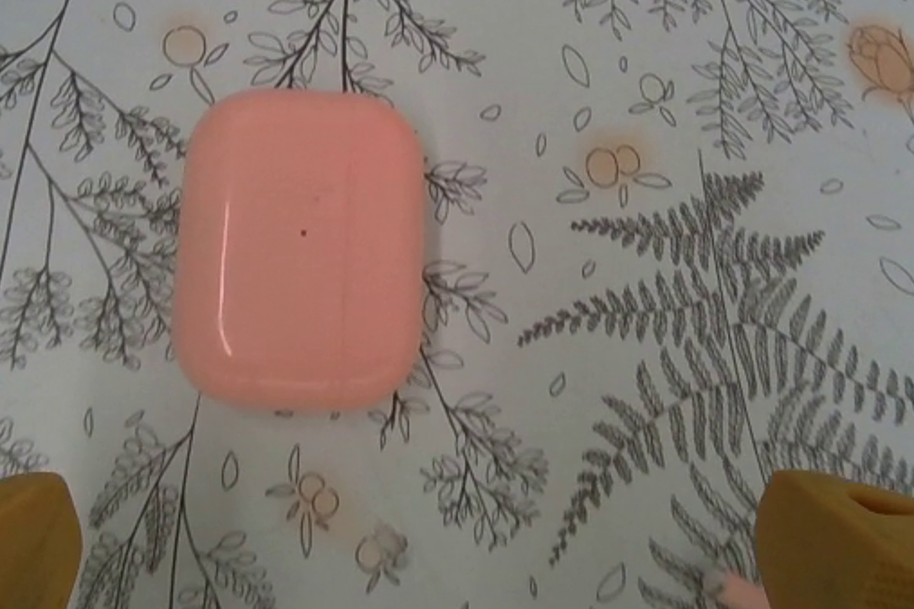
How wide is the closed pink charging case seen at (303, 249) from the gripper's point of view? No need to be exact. 4 cm
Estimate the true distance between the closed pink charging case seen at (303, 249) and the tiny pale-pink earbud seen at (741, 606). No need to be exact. 11 cm
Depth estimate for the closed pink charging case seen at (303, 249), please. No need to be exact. 12 cm
